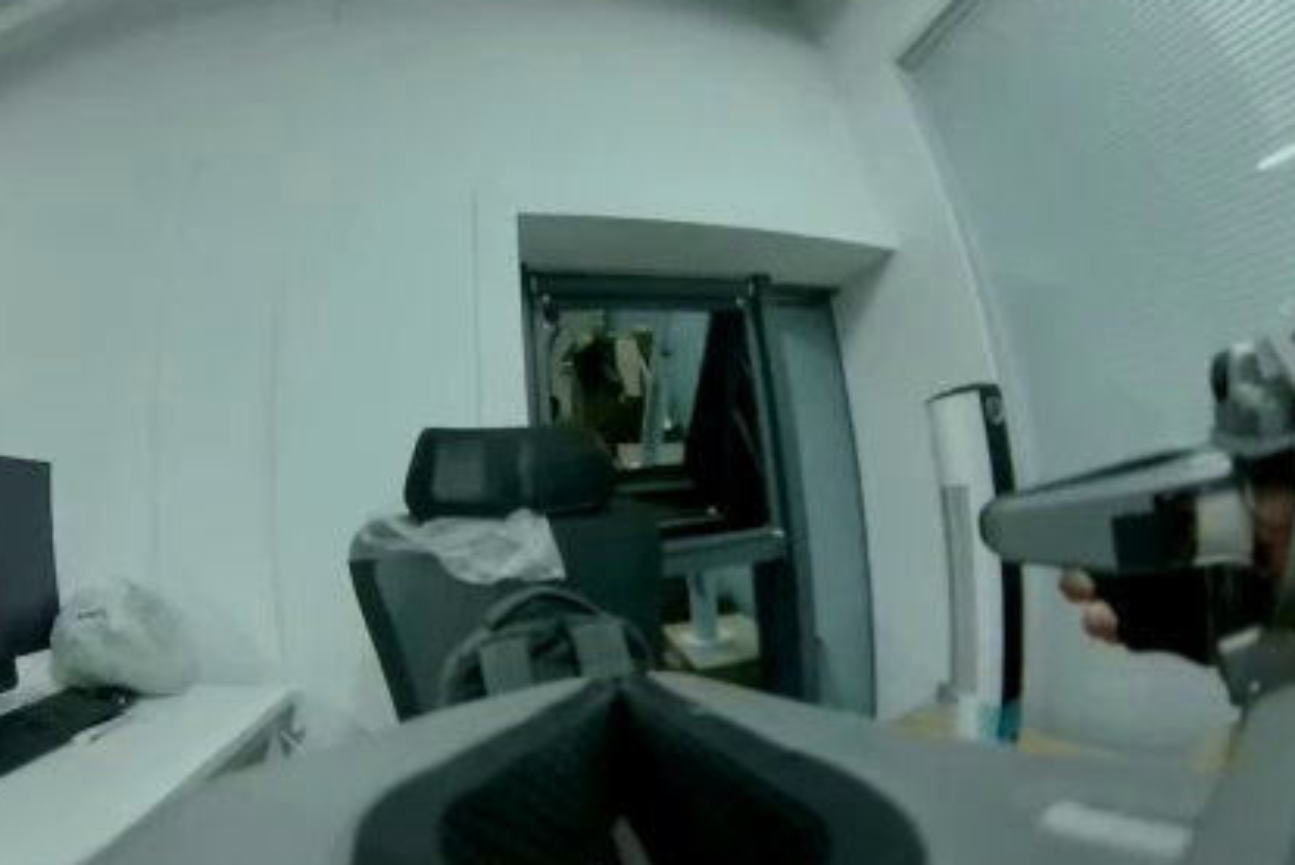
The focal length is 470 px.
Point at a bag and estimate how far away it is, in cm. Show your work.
Location: (535, 638)
Endpoints: (451, 654), (629, 622)
Size in pixels = sqrt((629 - 451)^2 + (654 - 622)^2) = 181 px
Real size ≈ 22.5 cm
Distance from the camera = focal length * real size / size in pixels = 470 * 22.5 / 181 = 58.4 cm
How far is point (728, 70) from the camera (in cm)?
123.9
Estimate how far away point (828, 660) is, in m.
1.467
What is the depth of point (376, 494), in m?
0.911
